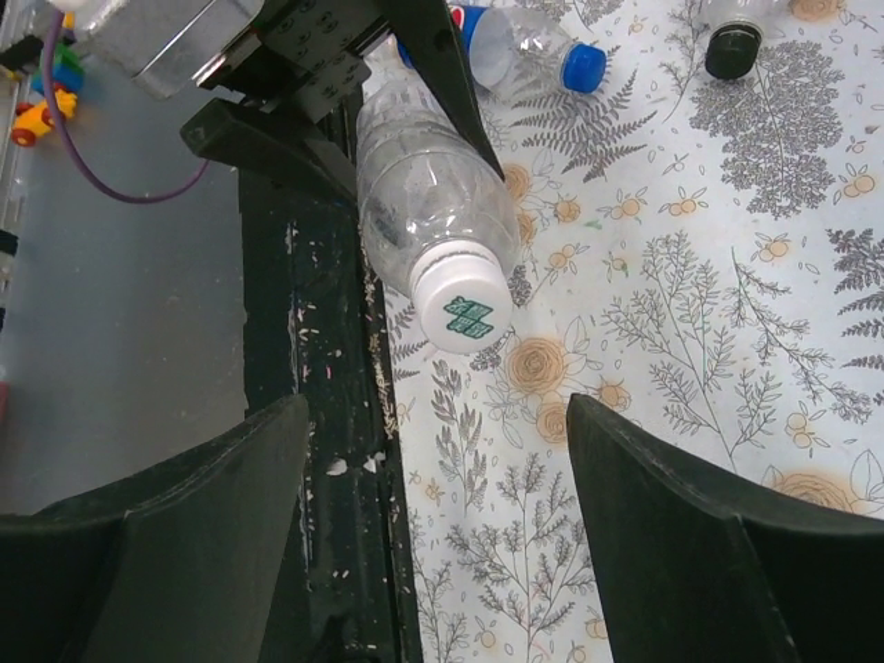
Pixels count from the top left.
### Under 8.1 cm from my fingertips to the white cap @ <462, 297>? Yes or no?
Yes.

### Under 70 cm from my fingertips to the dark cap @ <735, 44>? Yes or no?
Yes.

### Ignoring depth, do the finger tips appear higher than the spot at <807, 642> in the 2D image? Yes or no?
Yes.

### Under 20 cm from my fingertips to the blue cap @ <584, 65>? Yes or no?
No.

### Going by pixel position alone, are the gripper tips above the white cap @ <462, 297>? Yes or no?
No.

